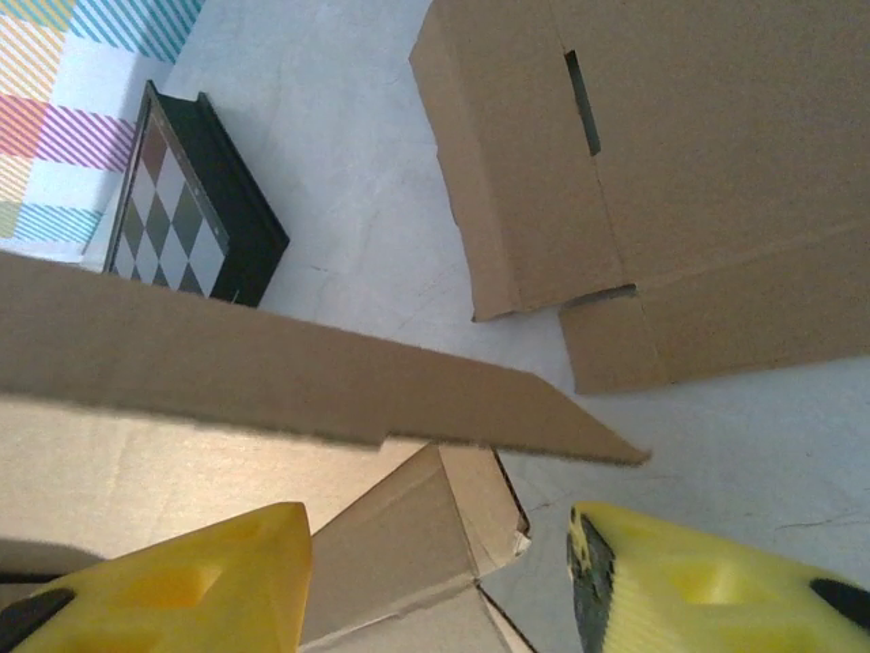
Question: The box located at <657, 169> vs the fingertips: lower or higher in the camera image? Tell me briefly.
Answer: In the camera image, the box located at <657, 169> appears higher than the fingertips.

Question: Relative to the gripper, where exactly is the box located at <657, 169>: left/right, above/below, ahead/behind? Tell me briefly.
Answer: 7.5 centimetres right, 4.1 centimetres up and 11.8 centimetres forward.

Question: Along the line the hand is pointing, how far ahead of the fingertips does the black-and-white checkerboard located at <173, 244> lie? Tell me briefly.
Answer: 31.5 centimetres in the pointing direction.

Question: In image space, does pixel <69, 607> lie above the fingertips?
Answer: No.

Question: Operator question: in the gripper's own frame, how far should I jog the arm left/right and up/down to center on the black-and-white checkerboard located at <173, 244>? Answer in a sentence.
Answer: Shift 19.4 centimetres left and 4.6 centimetres down.

